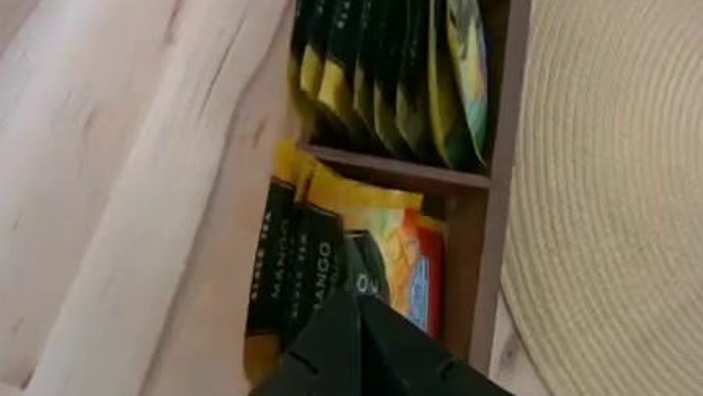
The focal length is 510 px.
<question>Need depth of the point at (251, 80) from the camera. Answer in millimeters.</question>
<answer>207 mm</answer>
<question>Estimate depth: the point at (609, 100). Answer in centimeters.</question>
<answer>24.8 cm</answer>
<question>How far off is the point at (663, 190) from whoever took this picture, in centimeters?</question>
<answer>25.1 cm</answer>
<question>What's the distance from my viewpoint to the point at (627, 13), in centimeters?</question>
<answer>25.4 cm</answer>
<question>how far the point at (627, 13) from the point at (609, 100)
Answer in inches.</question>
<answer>1.7 in</answer>
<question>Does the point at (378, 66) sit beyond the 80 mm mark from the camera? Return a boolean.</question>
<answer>True</answer>
